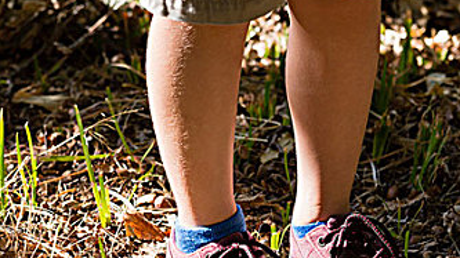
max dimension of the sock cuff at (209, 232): 70 millimetres
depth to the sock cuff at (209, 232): 1143 millimetres
